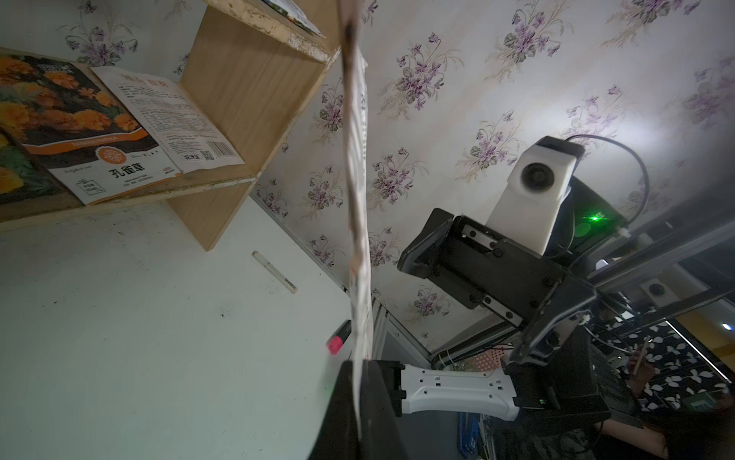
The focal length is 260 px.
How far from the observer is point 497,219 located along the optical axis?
0.769ft

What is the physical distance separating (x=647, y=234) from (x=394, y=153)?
63.0cm

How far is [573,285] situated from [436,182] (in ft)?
1.66

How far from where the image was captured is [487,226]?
0.24m

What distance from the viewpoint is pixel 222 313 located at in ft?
1.58

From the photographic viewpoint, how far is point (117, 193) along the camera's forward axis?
0.26 meters

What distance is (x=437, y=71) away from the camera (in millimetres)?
589

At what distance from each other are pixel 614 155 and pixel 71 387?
1013 mm

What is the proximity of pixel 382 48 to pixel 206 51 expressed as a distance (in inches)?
14.60

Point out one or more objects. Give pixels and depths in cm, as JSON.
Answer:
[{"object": "orange-flower packet", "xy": [72, 119], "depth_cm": 27.3}]

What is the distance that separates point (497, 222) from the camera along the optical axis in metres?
0.24

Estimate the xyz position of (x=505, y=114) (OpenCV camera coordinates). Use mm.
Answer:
(328, -242, 593)

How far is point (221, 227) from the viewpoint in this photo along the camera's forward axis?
49.6cm

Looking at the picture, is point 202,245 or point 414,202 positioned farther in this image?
point 414,202

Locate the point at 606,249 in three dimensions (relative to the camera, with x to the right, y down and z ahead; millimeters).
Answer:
(247, 22, 261)

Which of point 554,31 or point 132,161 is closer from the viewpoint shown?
point 132,161

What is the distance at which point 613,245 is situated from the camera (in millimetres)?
259

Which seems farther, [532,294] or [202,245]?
[202,245]
